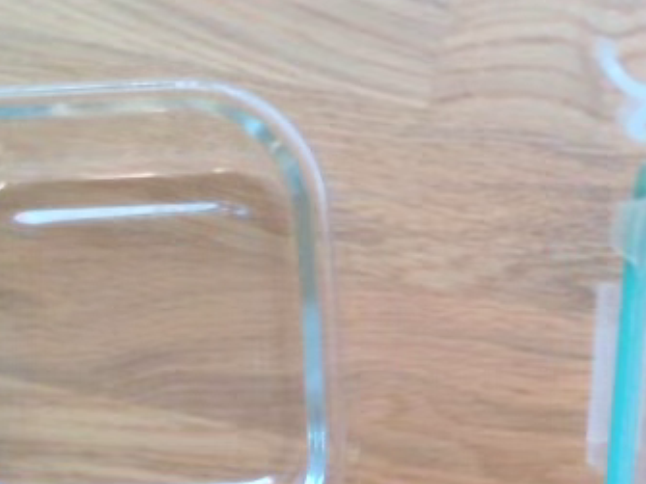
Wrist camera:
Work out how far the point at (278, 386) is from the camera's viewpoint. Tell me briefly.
Close to 33.4 centimetres.

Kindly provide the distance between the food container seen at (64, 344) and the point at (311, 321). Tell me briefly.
About 9.3 centimetres apart.

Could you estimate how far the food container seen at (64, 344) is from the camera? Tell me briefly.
34.3 centimetres, roughly.

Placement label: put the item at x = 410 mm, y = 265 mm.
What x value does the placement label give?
The label gives an x value of 410 mm.

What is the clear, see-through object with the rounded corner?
It is a glass food container.

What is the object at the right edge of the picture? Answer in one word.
Lid

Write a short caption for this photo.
An empty glass container sits on a wood-grain surface, with part of a teal-edged lid beside it.

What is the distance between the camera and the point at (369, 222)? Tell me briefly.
The point at (369, 222) sits about 33.3 centimetres away.

